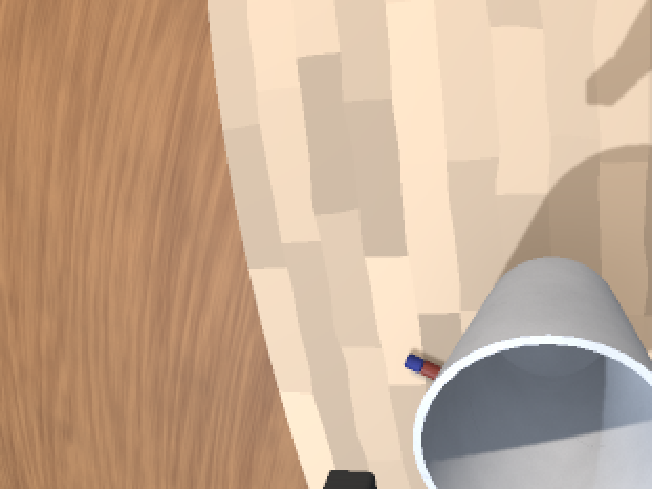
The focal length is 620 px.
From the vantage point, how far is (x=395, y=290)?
0.290 meters

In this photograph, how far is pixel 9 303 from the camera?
397 mm

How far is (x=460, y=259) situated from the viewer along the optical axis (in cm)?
27.3

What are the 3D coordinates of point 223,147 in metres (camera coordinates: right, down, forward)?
(-0.051, -0.046, 0.298)

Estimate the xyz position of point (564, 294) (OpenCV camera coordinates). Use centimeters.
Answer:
(8.3, 1.7, 20.3)

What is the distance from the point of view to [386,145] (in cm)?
26.7

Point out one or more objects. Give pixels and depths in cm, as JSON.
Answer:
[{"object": "cup", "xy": [548, 414], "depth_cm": 25.1}]

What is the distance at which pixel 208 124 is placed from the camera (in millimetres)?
297

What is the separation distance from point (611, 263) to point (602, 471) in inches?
3.66

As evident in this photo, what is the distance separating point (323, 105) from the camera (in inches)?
10.69

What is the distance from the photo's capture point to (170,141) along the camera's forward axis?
30.7 centimetres

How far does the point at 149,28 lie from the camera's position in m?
0.291
